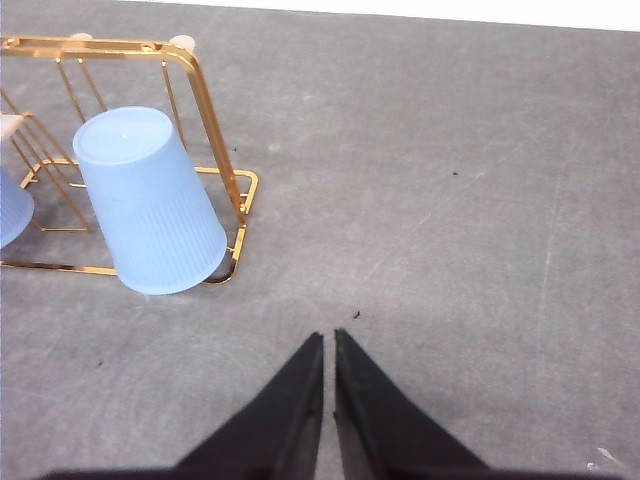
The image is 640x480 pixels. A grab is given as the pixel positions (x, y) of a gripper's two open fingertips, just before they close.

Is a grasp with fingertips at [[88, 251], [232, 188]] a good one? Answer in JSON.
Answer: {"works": false, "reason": "misses"}

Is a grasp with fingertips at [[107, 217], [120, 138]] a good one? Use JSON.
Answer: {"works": false, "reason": "blocked"}

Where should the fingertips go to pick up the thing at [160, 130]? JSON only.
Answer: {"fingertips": [[76, 211], [207, 156]]}

